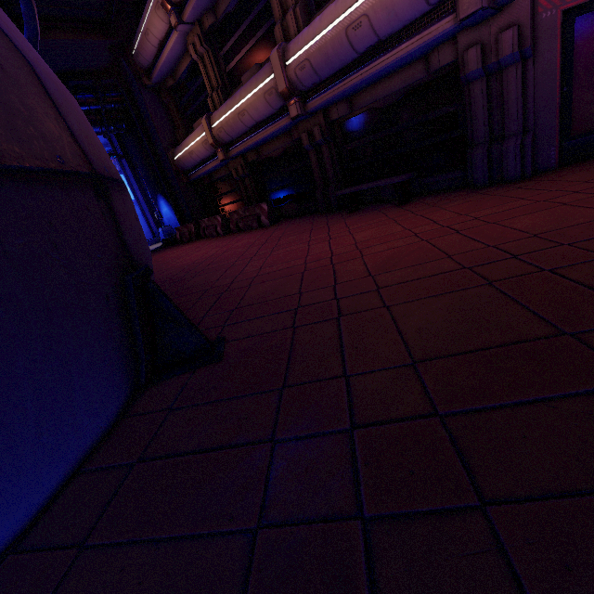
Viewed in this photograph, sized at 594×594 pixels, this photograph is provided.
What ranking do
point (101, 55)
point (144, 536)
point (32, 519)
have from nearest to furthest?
point (144, 536)
point (32, 519)
point (101, 55)

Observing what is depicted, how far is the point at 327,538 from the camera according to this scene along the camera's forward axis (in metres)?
1.13

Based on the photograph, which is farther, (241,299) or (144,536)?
(241,299)

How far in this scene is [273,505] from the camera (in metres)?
1.32

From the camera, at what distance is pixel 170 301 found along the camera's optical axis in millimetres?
2658

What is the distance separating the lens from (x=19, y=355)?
1.47 m

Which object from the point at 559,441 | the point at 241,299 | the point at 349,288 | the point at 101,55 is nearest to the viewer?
the point at 559,441

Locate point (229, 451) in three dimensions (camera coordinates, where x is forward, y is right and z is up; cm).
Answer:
(167, -38, -87)

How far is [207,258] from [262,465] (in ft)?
25.1

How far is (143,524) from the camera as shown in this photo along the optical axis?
141 cm

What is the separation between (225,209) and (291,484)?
16894mm

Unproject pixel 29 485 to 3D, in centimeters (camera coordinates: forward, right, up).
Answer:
(155, -140, -98)

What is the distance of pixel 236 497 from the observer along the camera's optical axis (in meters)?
1.40

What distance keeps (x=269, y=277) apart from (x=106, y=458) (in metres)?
3.26

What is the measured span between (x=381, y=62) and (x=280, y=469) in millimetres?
8131

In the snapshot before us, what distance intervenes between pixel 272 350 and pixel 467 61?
22.7 feet

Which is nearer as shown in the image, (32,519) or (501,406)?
(501,406)

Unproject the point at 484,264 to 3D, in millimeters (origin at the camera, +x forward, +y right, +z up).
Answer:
(2930, 1854, 325)

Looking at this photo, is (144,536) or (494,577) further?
(144,536)

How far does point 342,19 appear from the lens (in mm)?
6484

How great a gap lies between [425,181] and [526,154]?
2232 mm

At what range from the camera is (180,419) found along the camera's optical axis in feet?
6.77

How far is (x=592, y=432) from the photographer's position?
1207 mm
